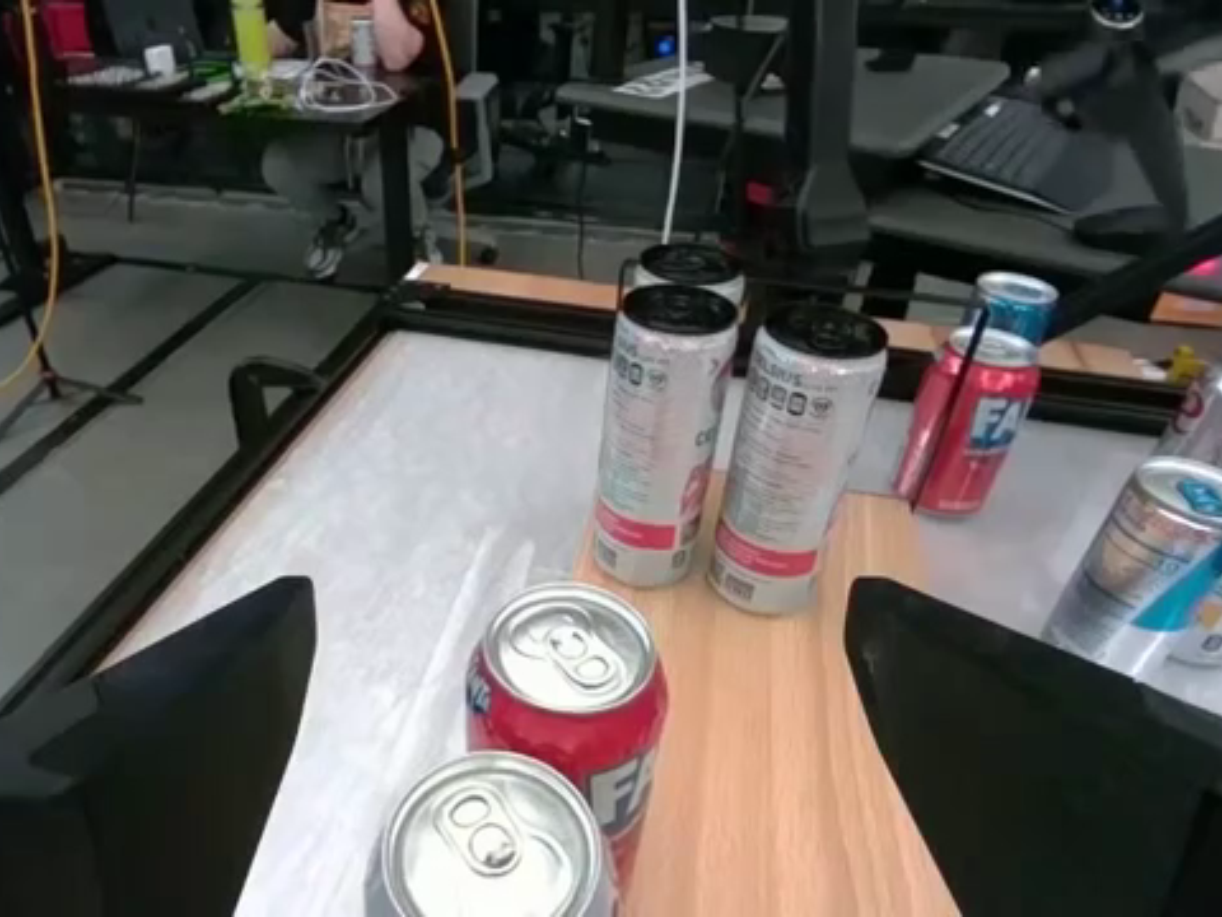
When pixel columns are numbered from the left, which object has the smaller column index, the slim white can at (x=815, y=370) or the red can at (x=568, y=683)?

the red can

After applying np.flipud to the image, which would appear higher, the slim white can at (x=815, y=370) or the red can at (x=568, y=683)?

the red can

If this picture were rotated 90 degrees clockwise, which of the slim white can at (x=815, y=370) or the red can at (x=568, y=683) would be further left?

the red can

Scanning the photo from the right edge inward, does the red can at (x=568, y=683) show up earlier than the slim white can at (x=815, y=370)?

no

